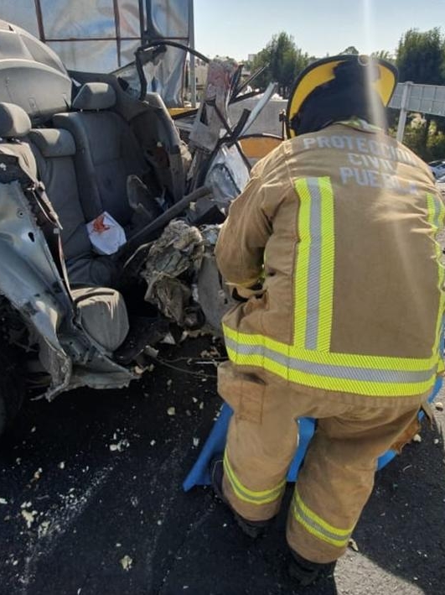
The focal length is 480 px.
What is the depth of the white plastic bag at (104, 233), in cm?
296.7
